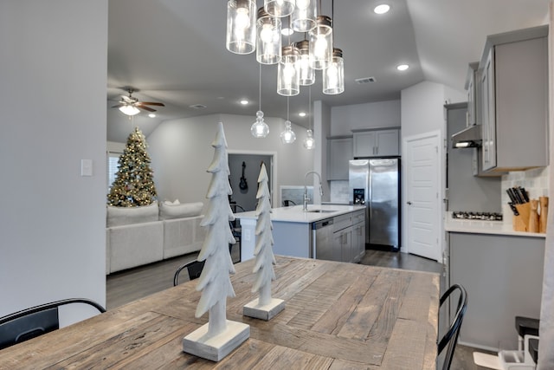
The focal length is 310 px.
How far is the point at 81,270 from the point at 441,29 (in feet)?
13.4

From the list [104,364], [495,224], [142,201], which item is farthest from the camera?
[142,201]

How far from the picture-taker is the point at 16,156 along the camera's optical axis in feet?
6.44

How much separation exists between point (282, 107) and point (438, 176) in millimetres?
3668

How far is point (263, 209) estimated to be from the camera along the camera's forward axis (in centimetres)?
108

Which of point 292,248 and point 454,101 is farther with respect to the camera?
point 454,101

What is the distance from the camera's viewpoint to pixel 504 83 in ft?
7.27

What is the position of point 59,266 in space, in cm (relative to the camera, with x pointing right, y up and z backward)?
(-151, -57, -215)

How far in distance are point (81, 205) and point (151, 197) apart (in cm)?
454

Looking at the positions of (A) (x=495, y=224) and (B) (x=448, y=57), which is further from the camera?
(B) (x=448, y=57)

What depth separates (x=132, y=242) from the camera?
14.4 ft

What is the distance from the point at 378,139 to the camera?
625cm

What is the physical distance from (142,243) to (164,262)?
1.92 feet

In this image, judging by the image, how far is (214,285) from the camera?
2.71 feet

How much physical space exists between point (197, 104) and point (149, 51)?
9.01 ft

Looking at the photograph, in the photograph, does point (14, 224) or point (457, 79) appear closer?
point (14, 224)

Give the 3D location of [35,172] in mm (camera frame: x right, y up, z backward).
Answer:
(-1596, 80, -2043)

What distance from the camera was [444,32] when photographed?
3.36m

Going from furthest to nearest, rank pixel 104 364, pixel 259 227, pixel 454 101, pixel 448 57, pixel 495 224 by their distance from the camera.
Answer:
1. pixel 454 101
2. pixel 448 57
3. pixel 495 224
4. pixel 259 227
5. pixel 104 364

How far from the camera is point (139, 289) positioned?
11.8ft

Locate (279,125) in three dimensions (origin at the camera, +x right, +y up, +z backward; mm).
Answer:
(58, 1593, -8258)

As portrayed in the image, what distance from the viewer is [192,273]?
1628 mm

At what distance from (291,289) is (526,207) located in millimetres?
2010
